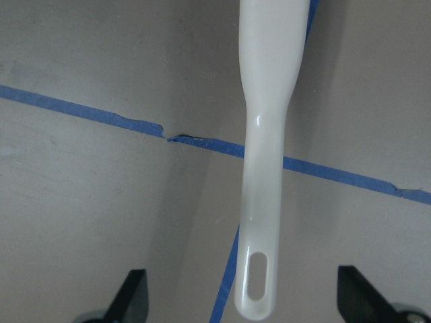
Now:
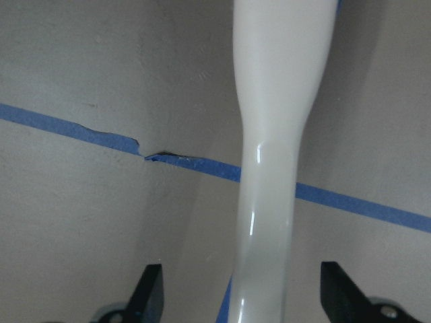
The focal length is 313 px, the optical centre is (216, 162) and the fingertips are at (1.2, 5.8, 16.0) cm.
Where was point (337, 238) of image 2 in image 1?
[318, 201]
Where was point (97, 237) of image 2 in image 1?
[126, 207]
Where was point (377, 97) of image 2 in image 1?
[342, 89]
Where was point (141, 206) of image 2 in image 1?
[163, 179]
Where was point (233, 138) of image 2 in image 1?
[236, 122]
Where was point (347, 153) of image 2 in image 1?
[323, 132]
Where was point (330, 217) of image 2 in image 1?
[312, 183]
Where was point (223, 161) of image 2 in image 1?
[228, 140]
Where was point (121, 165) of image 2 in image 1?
[148, 146]
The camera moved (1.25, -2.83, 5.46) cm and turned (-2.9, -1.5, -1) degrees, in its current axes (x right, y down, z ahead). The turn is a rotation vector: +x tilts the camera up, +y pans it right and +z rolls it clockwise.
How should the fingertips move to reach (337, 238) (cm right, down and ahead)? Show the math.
Same point in image 1: (318, 201)
Lens distortion: small
Without the rotation = (318, 201) rotated by (2.9, 1.5, 1) degrees = (326, 187)
Disparity in y = 187 - 238 = -51 px
Pixels from centre = 187 - 162 = 25 px
Depth = (focal length * move down - pixels from centre * move ahead) / disparity = (313 * (-2.83) - 25 * 5.46) / (-51) = (-885.79 - 136.5) / (-51) = -1022.29 / (-51) = 20.0 cm
Right of the camera = (x - centre x) * depth / focal length = (337 - 216) * 20.0 / 313 = 7.7 cm
Down from the camera = (y - centre y) * depth / focal length = (238 - 162) * 20.0 / 313 = 4.9 cm
Offset = (right, down, depth) - fingertips = (7.7, 4.9, 20.0) - (1.2, 5.8, 16.0) = (6.5, -0.9, 4.0) cm
Between the fingers? no
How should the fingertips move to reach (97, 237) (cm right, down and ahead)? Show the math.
Same point in image 1: (126, 207)
Lens distortion: small
Without the rotation = (126, 207) rotated by (2.9, 1.5, 1) degrees = (135, 189)
Disparity in y = 189 - 237 = -48 px
Pixels from centre = 189 - 162 = 27 px
Depth = (focal length * move down - pixels from centre * move ahead) / disparity = (313 * (-2.83) - 27 * 5.46) / (-48) = (-885.79 - 147.42) / (-48) = -1033.21 / (-48) = 21.5 cm
Right of the camera = (x - centre x) * depth / focal length = (97 - 216) * 21.5 / 313 = -8.2 cm
Down from the camera = (y - centre y) * depth / focal length = (237 - 162) * 21.5 / 313 = 5.2 cm
Offset = (right, down, depth) - fingertips = (-8.2, 5.2, 21.5) - (1.2, 5.8, 16.0) = (-9.4, -0.6, 5.5) cm
Between the fingers? no
